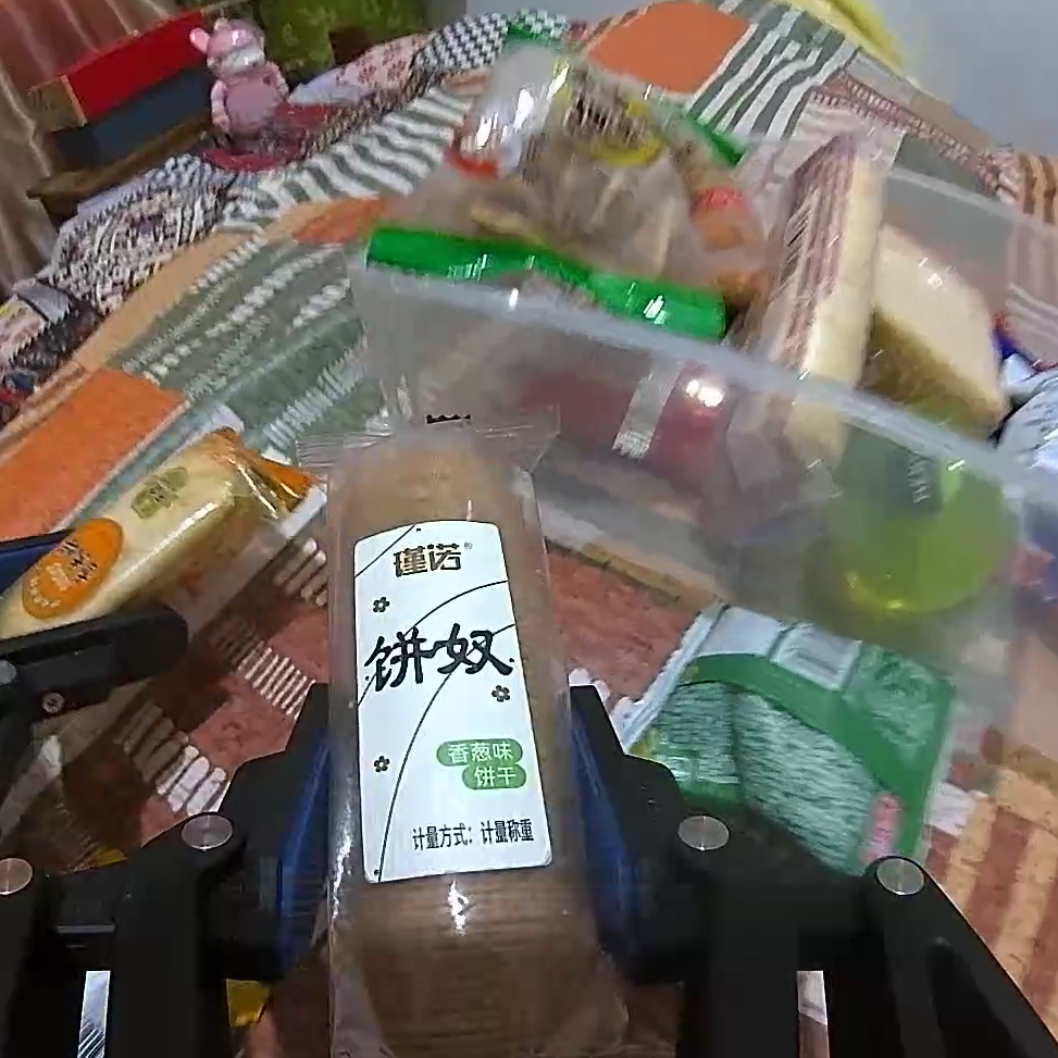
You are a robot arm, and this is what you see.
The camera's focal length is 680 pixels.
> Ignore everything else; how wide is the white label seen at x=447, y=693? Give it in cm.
2.5 cm
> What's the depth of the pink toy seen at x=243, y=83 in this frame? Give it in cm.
81.0 cm
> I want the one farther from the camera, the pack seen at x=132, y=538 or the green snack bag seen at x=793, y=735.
the pack
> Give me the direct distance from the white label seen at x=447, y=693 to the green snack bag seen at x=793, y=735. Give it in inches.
2.7 in
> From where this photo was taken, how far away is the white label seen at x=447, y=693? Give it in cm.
9.1 cm
